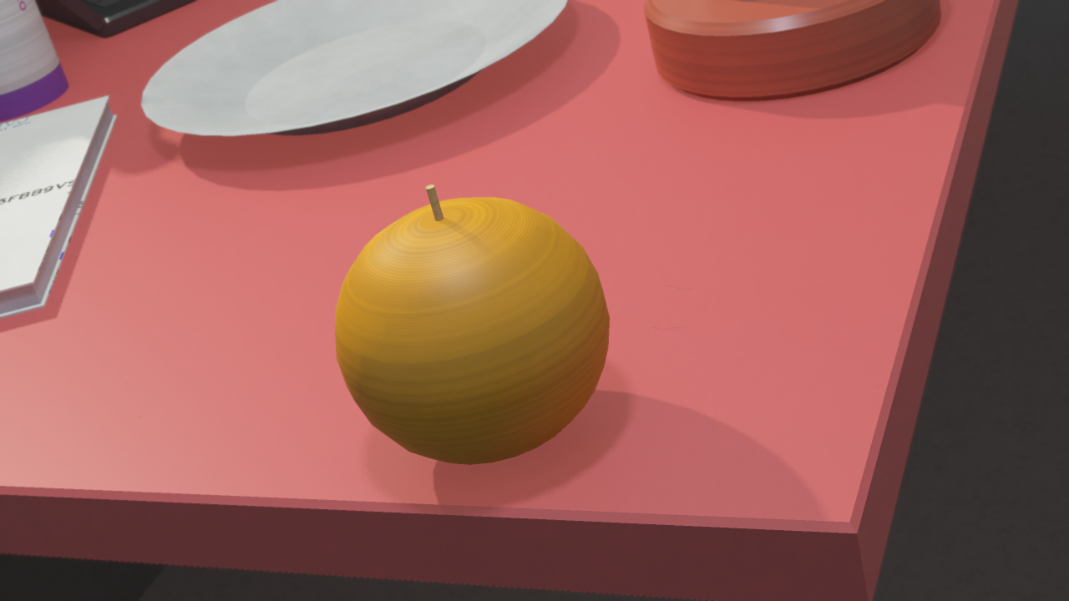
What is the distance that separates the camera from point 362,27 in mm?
820

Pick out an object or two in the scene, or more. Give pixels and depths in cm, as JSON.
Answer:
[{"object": "plate", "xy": [335, 63], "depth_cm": 78.3}]

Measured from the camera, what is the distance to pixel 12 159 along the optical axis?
29.35 inches

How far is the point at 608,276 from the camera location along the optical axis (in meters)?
0.53

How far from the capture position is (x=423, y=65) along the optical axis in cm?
74.8

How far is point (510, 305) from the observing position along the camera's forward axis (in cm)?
40.5

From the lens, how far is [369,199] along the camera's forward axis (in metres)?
0.63

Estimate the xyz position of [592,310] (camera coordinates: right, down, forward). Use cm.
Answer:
(1.6, 0.3, 42.2)

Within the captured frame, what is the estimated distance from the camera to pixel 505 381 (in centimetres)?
40.6

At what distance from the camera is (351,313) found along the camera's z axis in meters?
0.42

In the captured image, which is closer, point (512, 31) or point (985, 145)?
point (512, 31)

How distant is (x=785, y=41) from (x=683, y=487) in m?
0.25

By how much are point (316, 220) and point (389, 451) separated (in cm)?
18.6

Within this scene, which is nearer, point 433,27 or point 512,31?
point 512,31

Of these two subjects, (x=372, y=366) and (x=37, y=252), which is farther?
(x=37, y=252)

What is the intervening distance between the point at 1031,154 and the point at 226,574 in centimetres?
105.3

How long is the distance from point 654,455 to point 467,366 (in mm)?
64

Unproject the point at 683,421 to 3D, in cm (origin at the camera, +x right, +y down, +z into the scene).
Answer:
(4.3, 3.5, 44.1)
